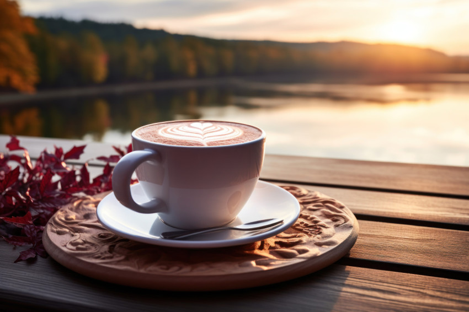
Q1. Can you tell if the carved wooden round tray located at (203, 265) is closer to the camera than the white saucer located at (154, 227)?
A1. yes

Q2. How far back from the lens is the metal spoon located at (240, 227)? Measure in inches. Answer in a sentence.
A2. The distance between the lens and the metal spoon located at (240, 227) is 17.0 in.

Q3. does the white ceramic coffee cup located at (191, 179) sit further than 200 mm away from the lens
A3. yes

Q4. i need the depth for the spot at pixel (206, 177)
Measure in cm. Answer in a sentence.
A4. Seen from the camera, the spot at pixel (206, 177) lies at a depth of 42.3 cm.

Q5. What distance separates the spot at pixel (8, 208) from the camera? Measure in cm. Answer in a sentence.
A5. Relative to the camera, the spot at pixel (8, 208) sits at a depth of 47.9 cm.

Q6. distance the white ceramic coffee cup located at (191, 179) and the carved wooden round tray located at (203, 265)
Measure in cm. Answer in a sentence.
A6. The direct distance between the white ceramic coffee cup located at (191, 179) and the carved wooden round tray located at (203, 265) works out to 7.3 cm.

